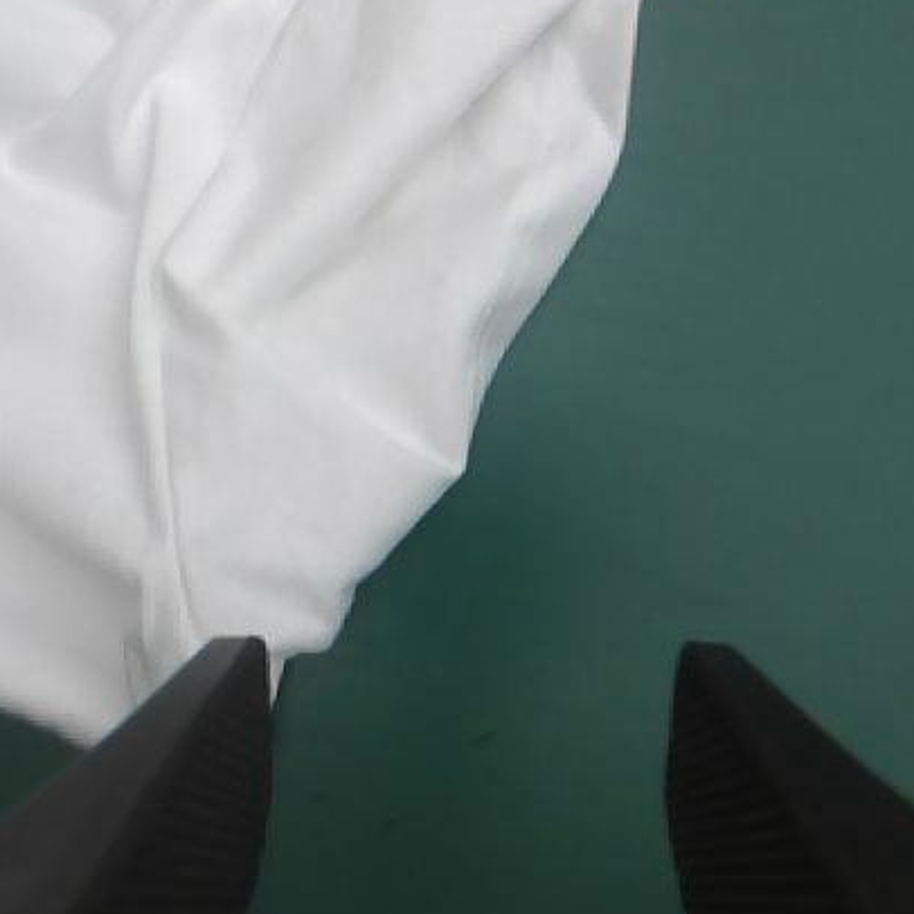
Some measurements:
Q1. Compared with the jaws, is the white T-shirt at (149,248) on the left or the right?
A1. Left.

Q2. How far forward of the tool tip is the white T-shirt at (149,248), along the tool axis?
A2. 0.169 metres.

